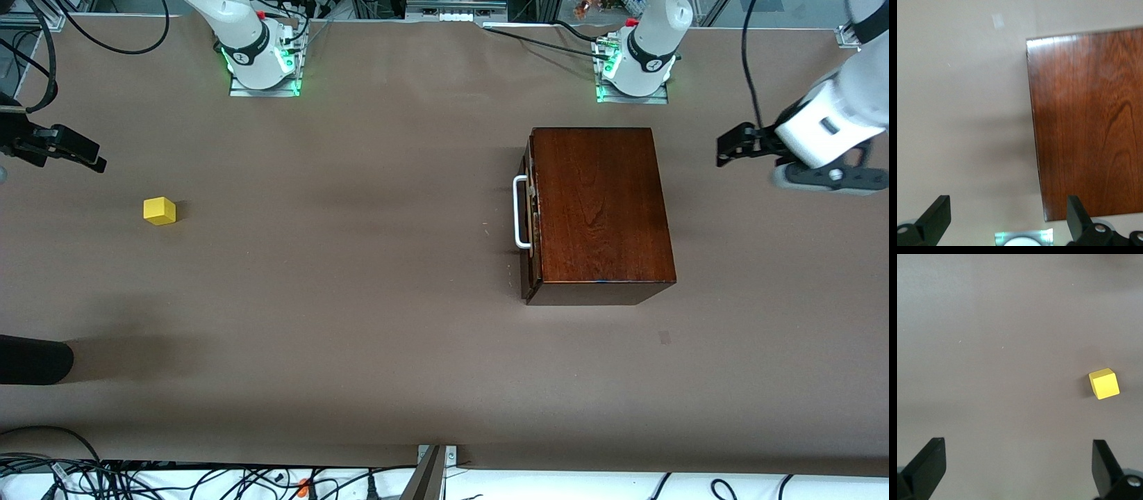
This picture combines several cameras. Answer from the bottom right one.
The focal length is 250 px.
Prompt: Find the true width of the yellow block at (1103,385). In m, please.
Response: 0.057

